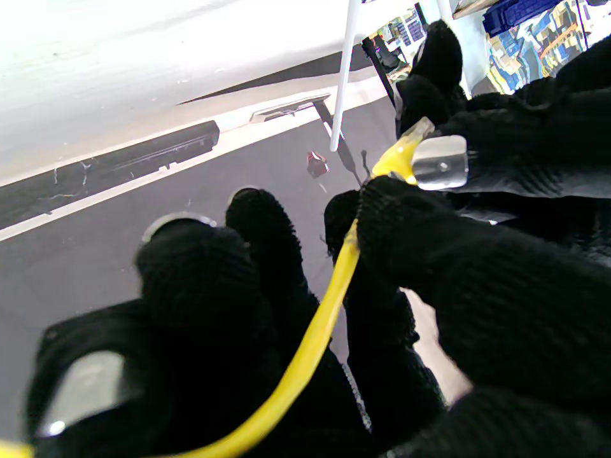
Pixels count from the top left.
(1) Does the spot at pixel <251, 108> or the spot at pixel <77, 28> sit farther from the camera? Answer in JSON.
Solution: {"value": "spot at pixel <251, 108>"}
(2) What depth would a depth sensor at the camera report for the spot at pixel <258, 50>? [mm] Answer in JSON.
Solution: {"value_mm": 486}
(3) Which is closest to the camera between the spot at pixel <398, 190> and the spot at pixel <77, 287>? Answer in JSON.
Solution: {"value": "spot at pixel <398, 190>"}
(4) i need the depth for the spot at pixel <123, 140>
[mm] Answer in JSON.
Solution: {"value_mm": 539}
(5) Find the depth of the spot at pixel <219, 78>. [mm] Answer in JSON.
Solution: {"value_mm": 527}
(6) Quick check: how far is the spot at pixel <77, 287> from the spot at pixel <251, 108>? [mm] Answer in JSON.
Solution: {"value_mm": 428}
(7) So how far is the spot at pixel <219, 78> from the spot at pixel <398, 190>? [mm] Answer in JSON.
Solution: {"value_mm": 514}
